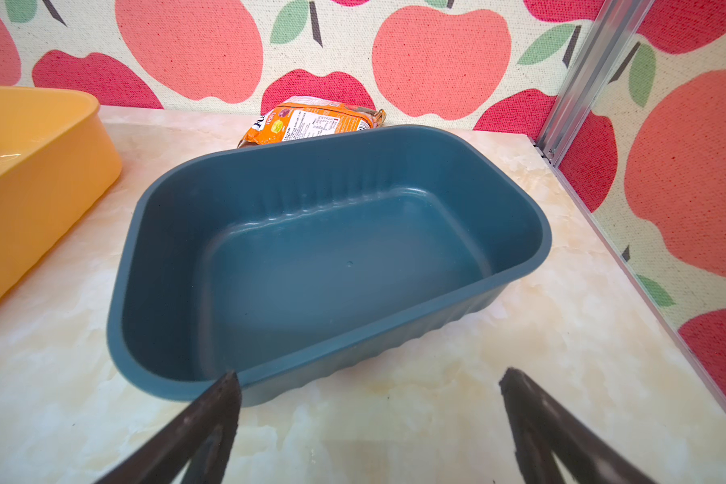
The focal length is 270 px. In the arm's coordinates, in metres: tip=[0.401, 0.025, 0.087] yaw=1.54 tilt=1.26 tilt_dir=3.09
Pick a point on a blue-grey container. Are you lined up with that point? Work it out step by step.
Blue-grey container: at (336, 251)
Where the gripper would land, going straight down: (360, 437)
Error right in the picture ≈ -0.022 m
Error up in the picture ≈ 0.119 m
Picture right, in the arm's axes = (cos(yaw), sin(yaw)) = (cos(1.54), sin(1.54)) = (0.031, 1.000)
Picture up, in the arm's axes = (-sin(yaw), cos(yaw)) = (-1.000, 0.031)
Move = error right × picture right + error up × picture up = -0.022 × (0.031, 1.000) + 0.119 × (-1.000, 0.031) = (-0.120, -0.018) m
Target = tip + move = (0.401, 0.025) + (-0.120, -0.018) = (0.281, 0.007) m
Distance to move = √((-0.120)² + (-0.018)²) = 0.121 m
Lined up (within 0.02 m)? 0.121 ≥ 0.02, so no
